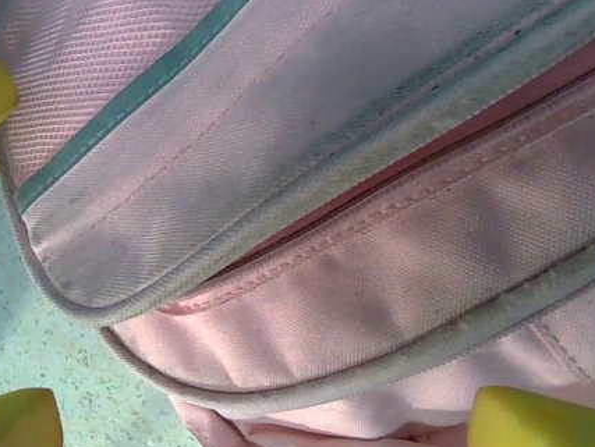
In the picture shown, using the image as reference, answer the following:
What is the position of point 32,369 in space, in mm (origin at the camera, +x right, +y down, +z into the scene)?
(-167, 92, 332)

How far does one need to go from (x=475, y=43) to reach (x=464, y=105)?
1.2 cm

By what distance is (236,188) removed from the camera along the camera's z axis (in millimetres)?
124

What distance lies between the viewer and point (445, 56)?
0.355 feet

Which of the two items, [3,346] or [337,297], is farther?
[3,346]

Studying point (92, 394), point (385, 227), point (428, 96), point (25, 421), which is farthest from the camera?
point (92, 394)

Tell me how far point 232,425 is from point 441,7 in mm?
148

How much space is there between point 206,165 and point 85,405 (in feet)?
0.80

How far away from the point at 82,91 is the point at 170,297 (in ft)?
0.22

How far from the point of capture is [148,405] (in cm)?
29.4

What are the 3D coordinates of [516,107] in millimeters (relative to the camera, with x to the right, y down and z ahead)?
(46, -25, 119)

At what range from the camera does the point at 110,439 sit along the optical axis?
304mm

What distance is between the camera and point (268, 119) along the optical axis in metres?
0.12

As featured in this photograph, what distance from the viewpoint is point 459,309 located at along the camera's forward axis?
0.419 feet

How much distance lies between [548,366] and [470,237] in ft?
0.14

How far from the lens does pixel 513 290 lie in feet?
0.41

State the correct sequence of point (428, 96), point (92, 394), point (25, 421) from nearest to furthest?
point (25, 421)
point (428, 96)
point (92, 394)

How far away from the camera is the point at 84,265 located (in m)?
0.14

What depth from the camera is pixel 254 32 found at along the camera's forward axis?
12.6 cm

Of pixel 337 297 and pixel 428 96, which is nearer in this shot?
pixel 428 96

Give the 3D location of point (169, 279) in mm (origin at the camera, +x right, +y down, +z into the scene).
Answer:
(-30, 13, 126)

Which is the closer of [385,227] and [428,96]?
[428,96]
